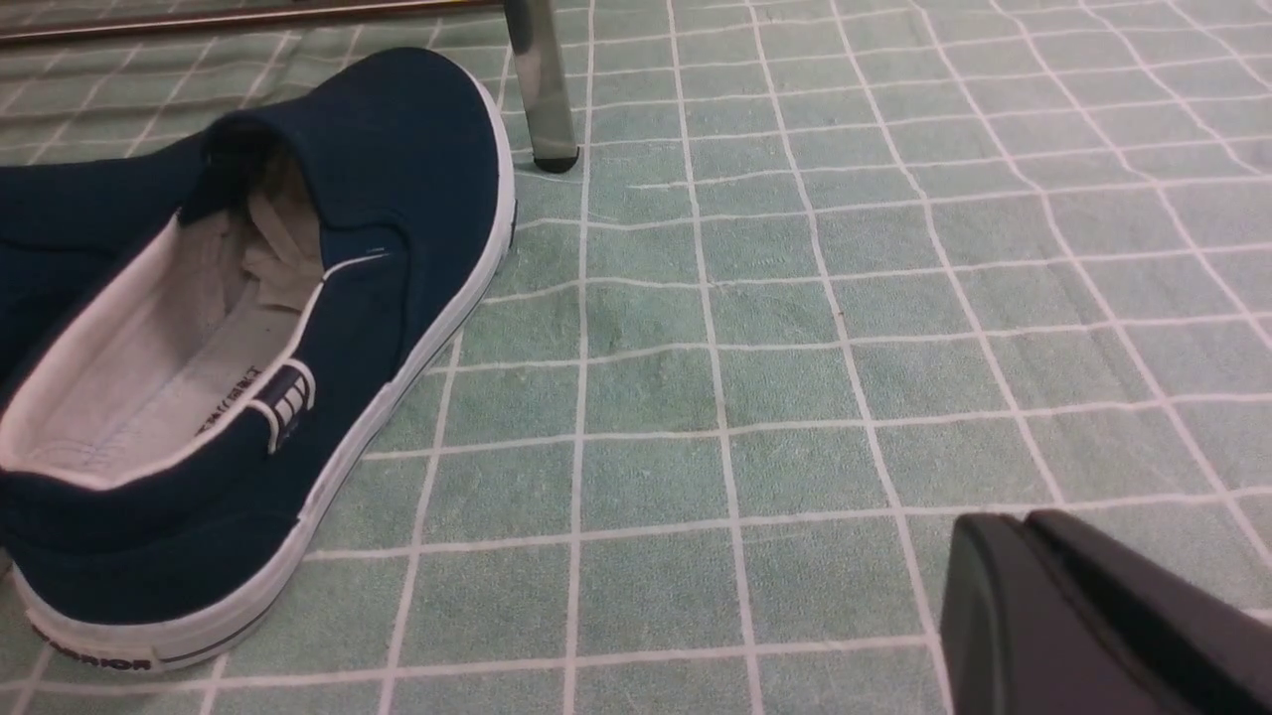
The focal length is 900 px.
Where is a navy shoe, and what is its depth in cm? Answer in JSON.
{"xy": [210, 393], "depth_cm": 31.9}
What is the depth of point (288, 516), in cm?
27.8
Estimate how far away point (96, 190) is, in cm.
30.4
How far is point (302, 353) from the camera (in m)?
0.28
